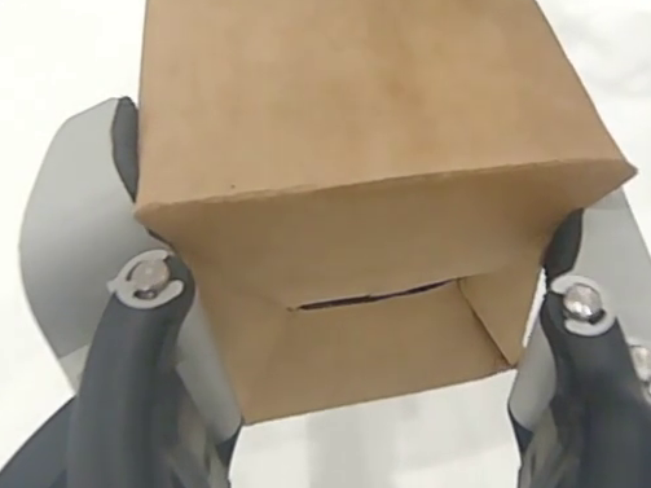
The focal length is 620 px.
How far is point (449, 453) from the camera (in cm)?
22.6
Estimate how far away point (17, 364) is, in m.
0.261
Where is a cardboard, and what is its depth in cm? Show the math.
Position in the image: (370, 133)
Endpoints: (139, 177), (626, 162)
Apparent size = sqrt((626 - 139)**2 + (177 - 162)**2) = 487 px
True size ~ 7.7 cm
Depth = focal length * true size / apparent size = 620 * 7.7 / 487 = 9.8 cm
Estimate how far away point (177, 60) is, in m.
0.112
